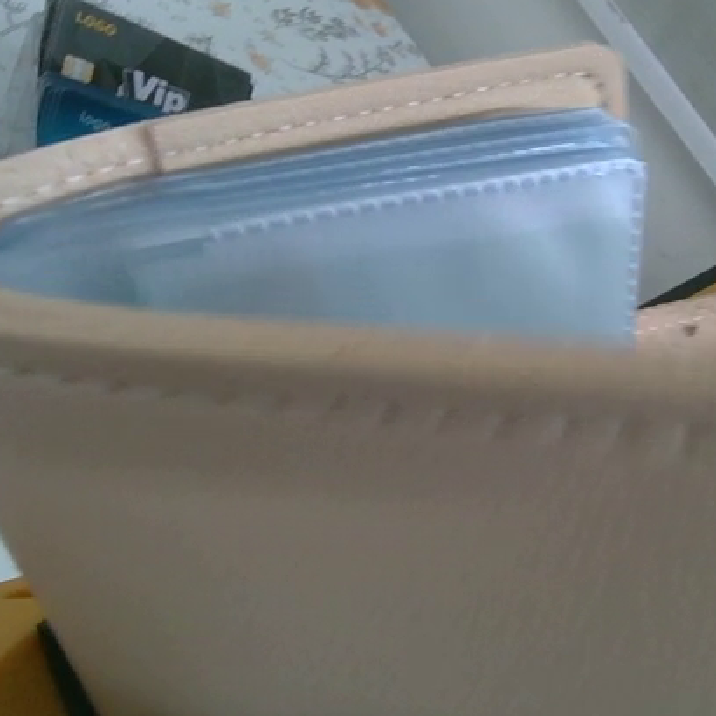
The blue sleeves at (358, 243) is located 5.2 centimetres from the end effector's fingertips.
